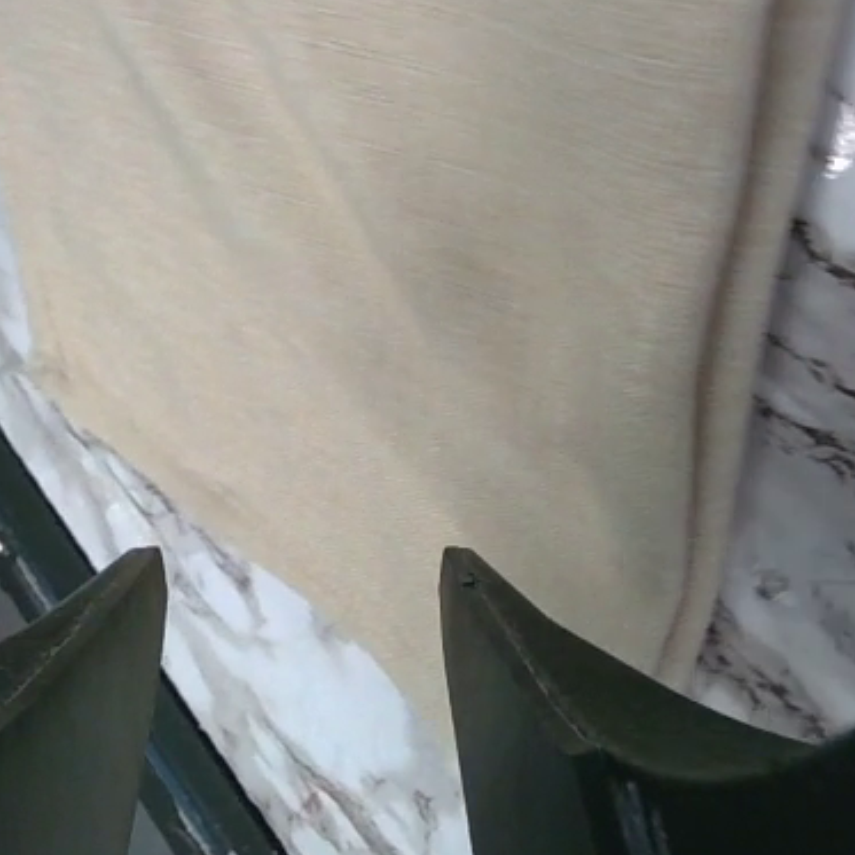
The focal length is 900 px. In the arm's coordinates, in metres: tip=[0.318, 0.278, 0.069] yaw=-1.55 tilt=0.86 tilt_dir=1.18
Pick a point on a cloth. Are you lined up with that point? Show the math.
Cloth: pixel (399, 191)
Going straight down, the gripper lands at: (501, 446)
Gap right in the picture: about -0.029 m
Gap up in the picture: about 0.046 m
Picture right, in the arm's axes = (cos(yaw), sin(yaw)) = (cos(-1.55), sin(-1.55)) = (0.021, -1.000)
Picture up, in the arm's axes = (-sin(yaw), cos(yaw)) = (1.000, 0.021)
Move = gap right * picture right + gap up * picture up = -0.029 * (0.021, -1.000) + 0.046 * (1.000, 0.021) = (0.045, 0.030) m
Goal = tip + move = (0.318, 0.278) + (0.045, 0.030) = (0.363, 0.308) m
Length of the move = sqrt(0.045^2 + 0.030^2) = 0.054 m
Lined up (within 0.02 m)? 0.054 >= 0.02, so no
